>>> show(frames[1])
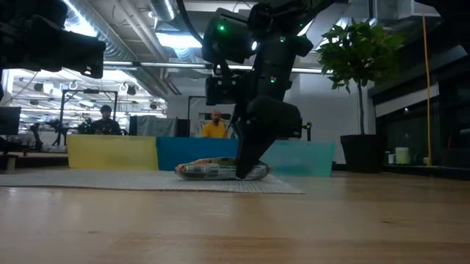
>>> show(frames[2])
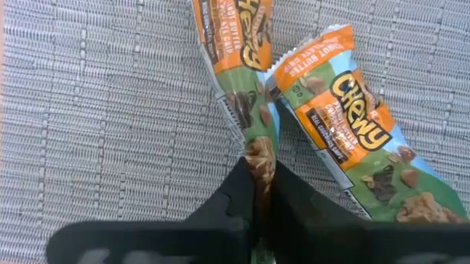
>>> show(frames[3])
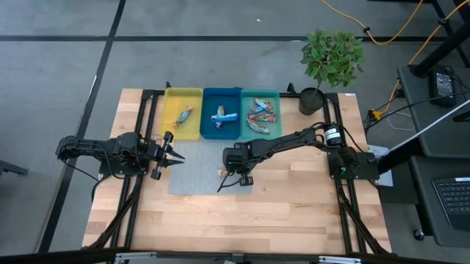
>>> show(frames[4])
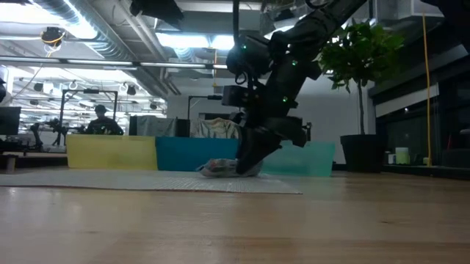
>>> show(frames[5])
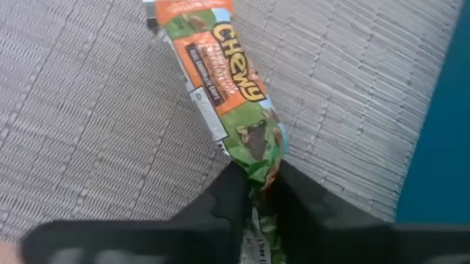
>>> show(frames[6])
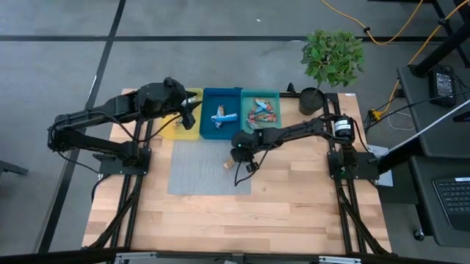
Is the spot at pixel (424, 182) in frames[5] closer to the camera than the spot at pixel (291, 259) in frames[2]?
No.
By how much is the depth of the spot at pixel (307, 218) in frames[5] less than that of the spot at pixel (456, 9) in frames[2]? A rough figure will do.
47 millimetres.
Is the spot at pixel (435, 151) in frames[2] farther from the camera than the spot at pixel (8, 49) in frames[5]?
Yes.
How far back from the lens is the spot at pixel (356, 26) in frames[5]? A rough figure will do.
130 millimetres.
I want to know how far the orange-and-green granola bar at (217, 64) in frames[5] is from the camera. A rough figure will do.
94 millimetres.
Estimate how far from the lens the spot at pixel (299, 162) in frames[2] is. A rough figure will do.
115 millimetres.
